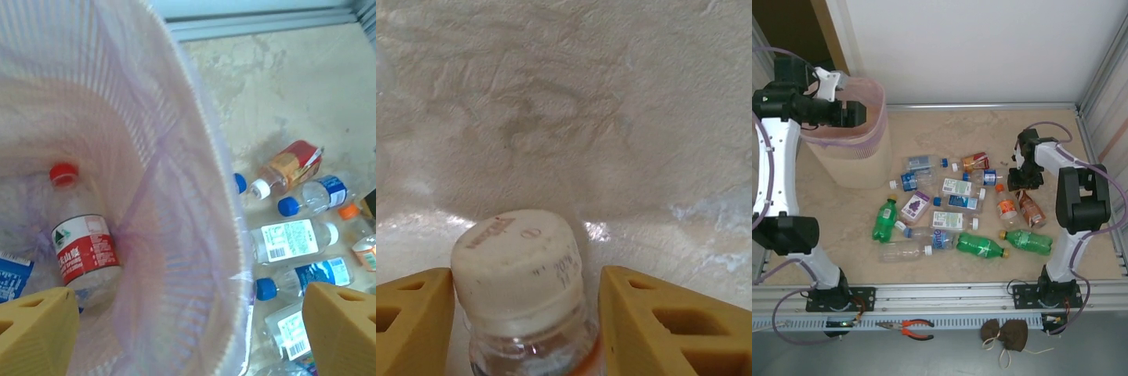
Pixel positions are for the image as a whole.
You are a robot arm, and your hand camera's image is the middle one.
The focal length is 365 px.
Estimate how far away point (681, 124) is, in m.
0.09
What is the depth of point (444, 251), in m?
0.11
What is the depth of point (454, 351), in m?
0.13
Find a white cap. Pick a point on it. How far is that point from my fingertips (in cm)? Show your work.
Where the fingertips would meet: pixel (527, 283), depth ≈ 9.4 cm
White cap: pixel (517, 270), depth ≈ 8.0 cm
Ahead = object depth - fingertip depth = 8.0 - 9.4 = -1.4 cm
Right of the fingertips ≈ -0.2 cm
Down from the fingertips ≈ -0.8 cm
Straight-line distance = sqrt(ahead^2 + right^2 + down^2) = sqrt((-1.4)^2 + (-0.2)^2 + (-0.8)^2) = 1.6 cm
